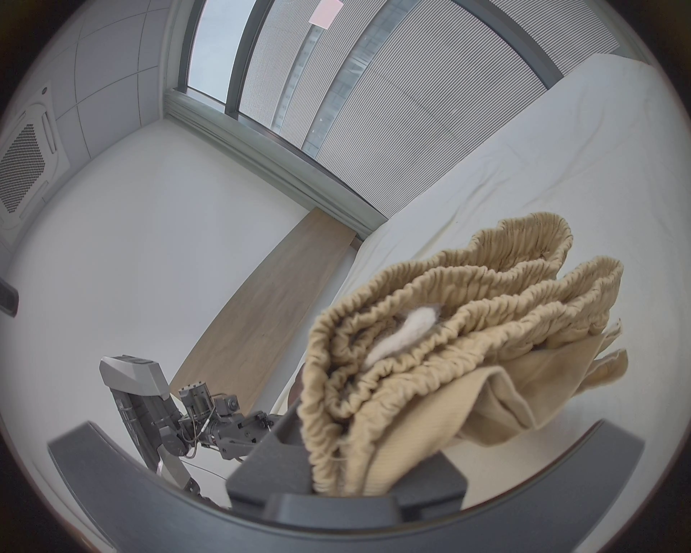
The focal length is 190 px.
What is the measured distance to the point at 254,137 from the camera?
105.5 centimetres

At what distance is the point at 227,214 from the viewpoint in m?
1.095

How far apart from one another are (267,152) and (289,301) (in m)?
1.042

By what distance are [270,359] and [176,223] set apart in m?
1.012

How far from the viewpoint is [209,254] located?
0.961 m

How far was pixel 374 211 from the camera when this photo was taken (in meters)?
1.254

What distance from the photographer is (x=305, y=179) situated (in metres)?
1.186

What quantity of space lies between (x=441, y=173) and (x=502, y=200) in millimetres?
764

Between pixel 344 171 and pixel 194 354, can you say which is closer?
pixel 194 354

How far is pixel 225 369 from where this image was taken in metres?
0.750

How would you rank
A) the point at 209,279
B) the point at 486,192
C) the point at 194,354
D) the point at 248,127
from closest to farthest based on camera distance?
the point at 486,192 → the point at 194,354 → the point at 209,279 → the point at 248,127

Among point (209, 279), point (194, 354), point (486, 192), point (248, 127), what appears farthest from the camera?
point (248, 127)

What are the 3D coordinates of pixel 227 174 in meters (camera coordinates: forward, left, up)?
(1.185, 0.912, 0.802)

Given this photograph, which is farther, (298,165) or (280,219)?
(280,219)

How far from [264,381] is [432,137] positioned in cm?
156.4

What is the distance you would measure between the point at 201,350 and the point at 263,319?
0.352 m

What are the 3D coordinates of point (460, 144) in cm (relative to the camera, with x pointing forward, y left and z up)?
(78.6, -63.1, 72.6)

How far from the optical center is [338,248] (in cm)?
131.2

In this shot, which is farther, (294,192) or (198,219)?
(294,192)

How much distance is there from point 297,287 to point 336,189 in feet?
2.315

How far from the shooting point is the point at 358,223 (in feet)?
4.421

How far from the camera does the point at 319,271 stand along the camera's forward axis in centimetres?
117.9

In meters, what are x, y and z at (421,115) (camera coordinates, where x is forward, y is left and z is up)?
(0.770, -0.417, 0.881)
